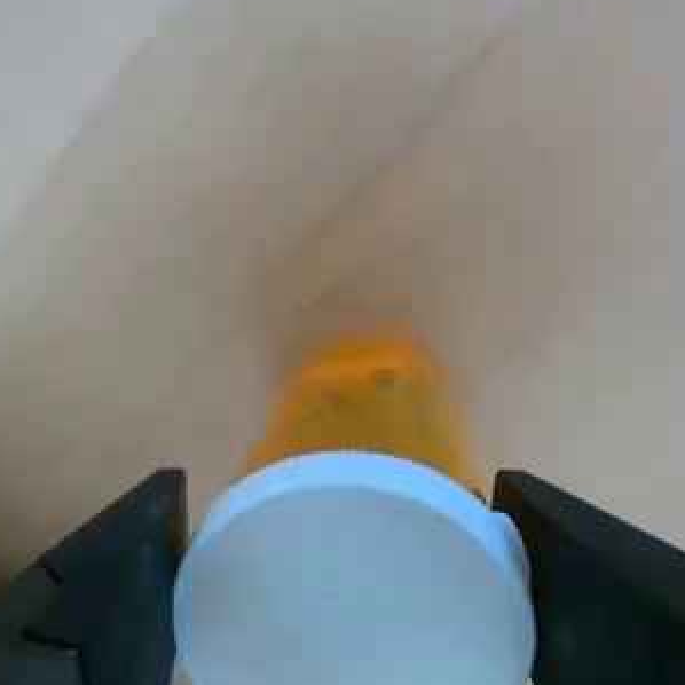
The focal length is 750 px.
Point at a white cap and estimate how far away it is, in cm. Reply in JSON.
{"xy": [353, 624], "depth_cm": 9.1}
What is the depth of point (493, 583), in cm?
8.6
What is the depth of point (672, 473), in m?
0.164
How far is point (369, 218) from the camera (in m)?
0.149
